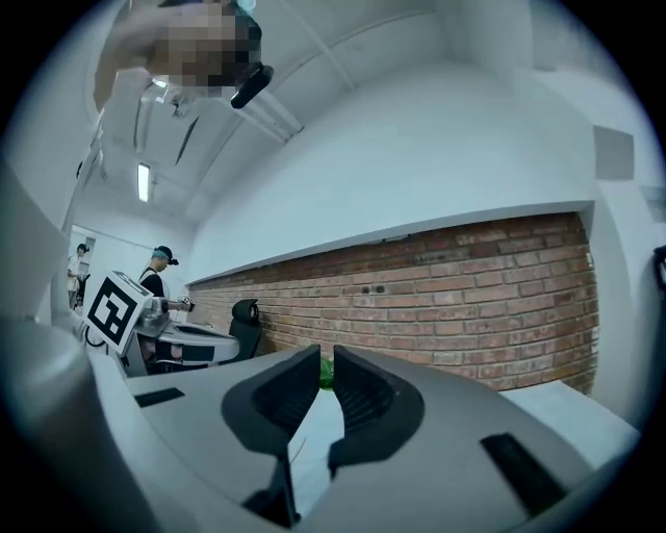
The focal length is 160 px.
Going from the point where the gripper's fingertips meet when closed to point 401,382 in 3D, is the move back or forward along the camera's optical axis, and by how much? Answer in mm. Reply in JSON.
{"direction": "back", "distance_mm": 48}

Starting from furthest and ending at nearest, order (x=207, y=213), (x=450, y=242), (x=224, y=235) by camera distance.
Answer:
(x=207, y=213)
(x=224, y=235)
(x=450, y=242)

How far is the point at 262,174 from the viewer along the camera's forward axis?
1.40 meters

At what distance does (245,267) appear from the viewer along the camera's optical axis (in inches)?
47.26

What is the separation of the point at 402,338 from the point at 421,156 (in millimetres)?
790

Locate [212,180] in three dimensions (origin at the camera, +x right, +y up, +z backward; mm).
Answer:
(-1922, 1412, -1993)

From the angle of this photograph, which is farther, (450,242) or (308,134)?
(308,134)

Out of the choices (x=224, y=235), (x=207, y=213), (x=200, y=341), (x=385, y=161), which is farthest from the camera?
(x=207, y=213)

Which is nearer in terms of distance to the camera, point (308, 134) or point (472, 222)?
point (472, 222)

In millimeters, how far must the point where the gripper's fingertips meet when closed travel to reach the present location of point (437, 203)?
624

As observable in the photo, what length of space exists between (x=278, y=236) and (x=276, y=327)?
1.987ft

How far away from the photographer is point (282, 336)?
949 mm

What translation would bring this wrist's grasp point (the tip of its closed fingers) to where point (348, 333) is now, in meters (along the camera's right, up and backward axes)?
(0.086, -0.264, -0.616)

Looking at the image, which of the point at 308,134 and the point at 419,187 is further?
the point at 308,134

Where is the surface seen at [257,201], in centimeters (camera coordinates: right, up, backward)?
(-66.7, 59.9, -128.0)

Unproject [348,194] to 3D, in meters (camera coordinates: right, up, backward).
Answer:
(0.081, 0.363, -0.730)

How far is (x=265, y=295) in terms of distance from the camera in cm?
113.9

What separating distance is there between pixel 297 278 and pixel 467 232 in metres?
0.94

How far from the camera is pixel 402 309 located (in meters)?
0.62

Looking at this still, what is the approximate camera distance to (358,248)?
0.80 meters

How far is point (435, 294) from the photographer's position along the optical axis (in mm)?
558

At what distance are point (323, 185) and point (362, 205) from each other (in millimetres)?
321

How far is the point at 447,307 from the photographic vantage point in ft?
1.71

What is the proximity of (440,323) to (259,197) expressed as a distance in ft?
5.15

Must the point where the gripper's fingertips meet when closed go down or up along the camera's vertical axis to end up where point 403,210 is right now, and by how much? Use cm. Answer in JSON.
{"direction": "up", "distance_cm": 27.5}

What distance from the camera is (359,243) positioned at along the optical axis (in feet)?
2.41

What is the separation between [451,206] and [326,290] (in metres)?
0.69
